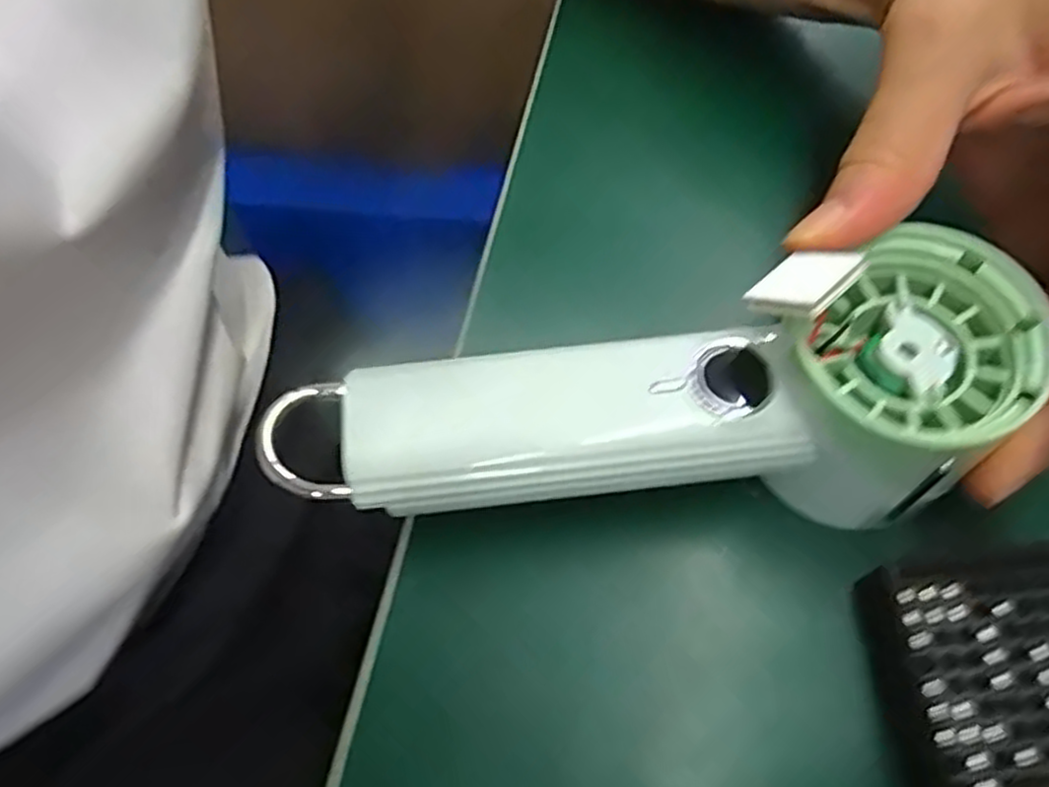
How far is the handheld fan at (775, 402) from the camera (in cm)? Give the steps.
Endpoints: (294, 495), (1048, 295)
Real span ≈ 20.4 cm
Span in the image = √((1048 - 294)² + (495 - 295)²) = 780 px
Focal length ≈ 760 px
Distance from the camera = focal length · real span / span in the image = 760 · 20.4 / 780 = 19.9 cm
